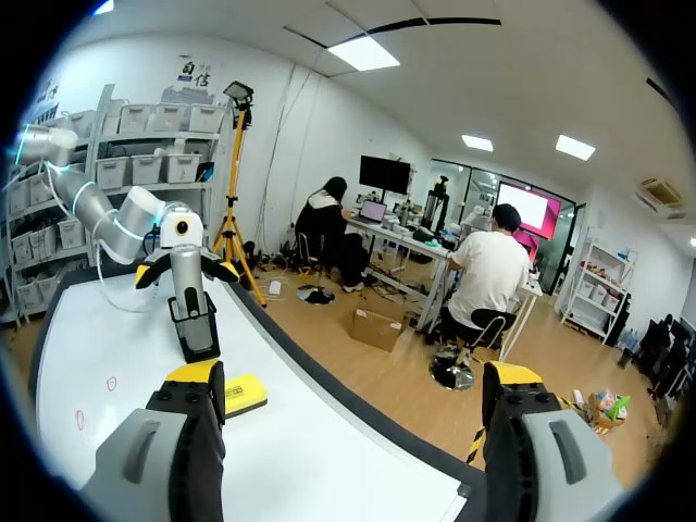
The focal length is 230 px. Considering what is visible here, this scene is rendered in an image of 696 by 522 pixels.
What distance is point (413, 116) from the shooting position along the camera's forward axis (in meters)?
3.536

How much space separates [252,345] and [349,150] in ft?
11.653

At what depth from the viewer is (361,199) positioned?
3.148 m

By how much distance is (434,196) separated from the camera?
3895 millimetres

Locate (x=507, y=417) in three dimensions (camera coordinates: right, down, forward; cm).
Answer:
(4.8, 4.7, 4.8)

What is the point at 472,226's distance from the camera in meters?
1.720

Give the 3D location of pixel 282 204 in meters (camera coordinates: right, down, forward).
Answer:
(-0.928, -0.793, 2.812)

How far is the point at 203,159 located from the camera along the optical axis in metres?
1.532

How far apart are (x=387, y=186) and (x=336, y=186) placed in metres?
0.790

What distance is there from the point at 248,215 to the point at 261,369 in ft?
8.325

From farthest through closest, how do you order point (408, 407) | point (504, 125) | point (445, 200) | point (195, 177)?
1. point (445, 200)
2. point (504, 125)
3. point (195, 177)
4. point (408, 407)

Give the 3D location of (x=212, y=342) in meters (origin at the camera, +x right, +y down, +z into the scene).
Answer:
(-0.241, 0.130, 0.324)

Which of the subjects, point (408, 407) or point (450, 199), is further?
point (450, 199)

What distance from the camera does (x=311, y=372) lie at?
1.202 feet

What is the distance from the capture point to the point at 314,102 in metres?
2.519

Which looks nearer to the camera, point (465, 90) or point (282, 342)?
point (282, 342)

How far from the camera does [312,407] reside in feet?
0.970

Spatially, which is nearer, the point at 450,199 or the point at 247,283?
the point at 247,283

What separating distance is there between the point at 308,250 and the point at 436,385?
144.2cm

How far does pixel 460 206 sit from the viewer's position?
5.068 m

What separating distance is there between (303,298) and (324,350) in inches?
27.43

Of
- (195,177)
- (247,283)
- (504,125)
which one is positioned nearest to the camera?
(195,177)

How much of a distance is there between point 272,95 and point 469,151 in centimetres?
454.8
